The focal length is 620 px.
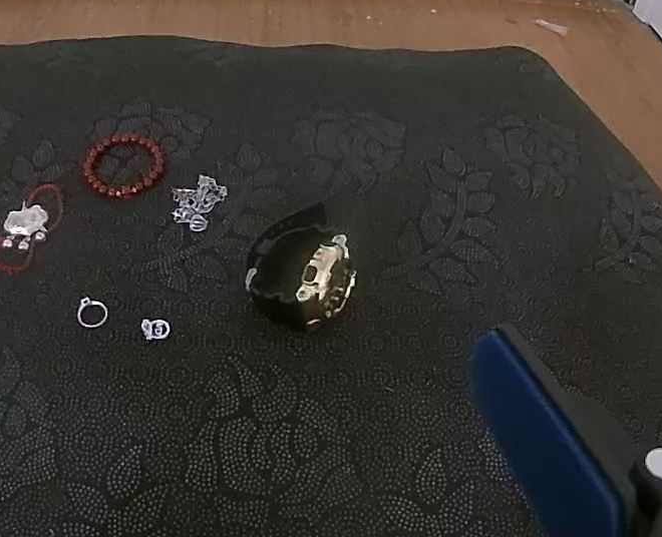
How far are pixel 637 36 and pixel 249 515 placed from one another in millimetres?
1780

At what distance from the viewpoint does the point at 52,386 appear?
32.6 centimetres

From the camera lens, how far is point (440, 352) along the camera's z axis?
0.37 metres

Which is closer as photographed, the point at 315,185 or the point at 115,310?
the point at 115,310

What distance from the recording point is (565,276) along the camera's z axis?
0.42m

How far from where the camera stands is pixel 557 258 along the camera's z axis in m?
0.43

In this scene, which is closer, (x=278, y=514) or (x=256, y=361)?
(x=278, y=514)

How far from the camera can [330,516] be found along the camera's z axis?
11.95 inches

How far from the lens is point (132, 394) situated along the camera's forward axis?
13.07 inches

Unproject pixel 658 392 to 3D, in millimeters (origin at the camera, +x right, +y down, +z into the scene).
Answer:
(220, 89, 363)

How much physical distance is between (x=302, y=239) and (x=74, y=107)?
0.841 feet

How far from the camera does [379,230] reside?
431 mm

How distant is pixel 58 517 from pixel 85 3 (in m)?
1.48

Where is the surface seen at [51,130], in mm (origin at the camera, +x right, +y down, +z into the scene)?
(-230, -111, 461)

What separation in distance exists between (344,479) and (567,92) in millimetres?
440

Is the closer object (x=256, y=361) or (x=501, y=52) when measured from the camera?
(x=256, y=361)

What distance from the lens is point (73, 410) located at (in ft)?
1.05

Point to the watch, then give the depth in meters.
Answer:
[302, 278], 0.348 meters
